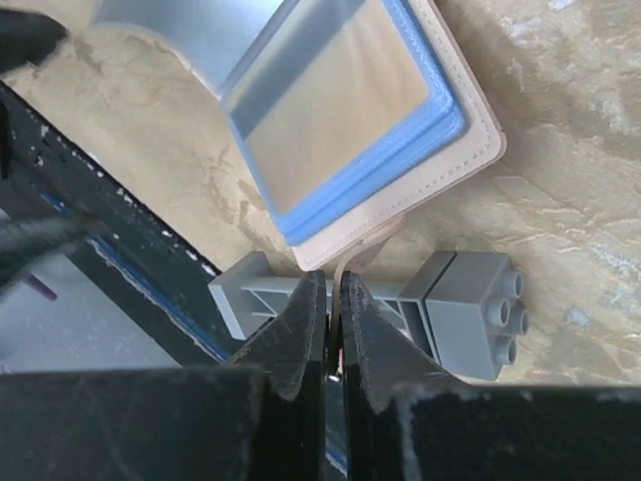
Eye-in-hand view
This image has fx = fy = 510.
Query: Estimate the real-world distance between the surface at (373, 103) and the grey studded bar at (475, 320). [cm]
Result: 7cm.
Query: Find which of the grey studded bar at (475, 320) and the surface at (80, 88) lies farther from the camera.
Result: The surface at (80, 88).
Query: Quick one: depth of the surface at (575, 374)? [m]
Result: 0.19m.
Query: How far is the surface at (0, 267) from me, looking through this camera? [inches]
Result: 6in.
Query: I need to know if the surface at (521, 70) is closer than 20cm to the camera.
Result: Yes.
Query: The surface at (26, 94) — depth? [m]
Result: 0.32m.
